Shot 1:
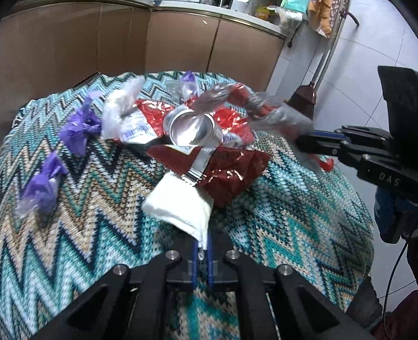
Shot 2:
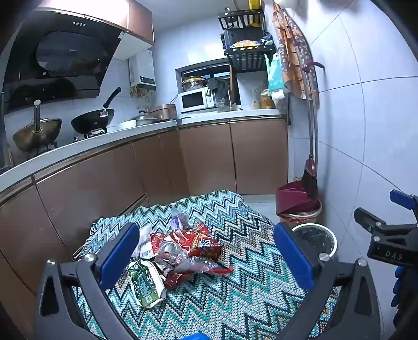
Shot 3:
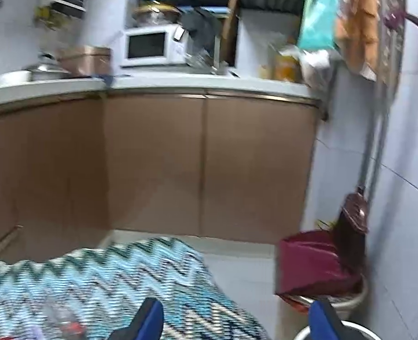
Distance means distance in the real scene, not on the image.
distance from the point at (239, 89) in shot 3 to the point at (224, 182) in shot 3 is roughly 394 millimetres
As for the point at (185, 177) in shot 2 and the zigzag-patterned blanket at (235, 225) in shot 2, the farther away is the point at (185, 177) in shot 2.
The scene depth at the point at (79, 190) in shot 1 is 132 millimetres.
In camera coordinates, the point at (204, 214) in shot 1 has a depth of 103 millimetres.
